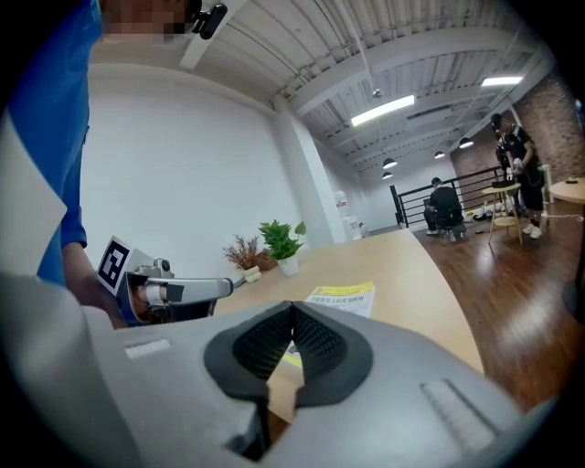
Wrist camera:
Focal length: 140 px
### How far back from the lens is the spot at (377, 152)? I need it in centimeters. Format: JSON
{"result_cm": 395.6}

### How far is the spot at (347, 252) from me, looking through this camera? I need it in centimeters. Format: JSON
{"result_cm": 73.6}

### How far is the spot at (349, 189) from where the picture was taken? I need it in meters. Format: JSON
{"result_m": 3.975}

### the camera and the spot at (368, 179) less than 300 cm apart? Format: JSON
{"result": false}

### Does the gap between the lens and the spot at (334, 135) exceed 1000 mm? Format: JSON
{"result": true}

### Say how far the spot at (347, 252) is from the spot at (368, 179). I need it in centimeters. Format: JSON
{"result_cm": 529.0}

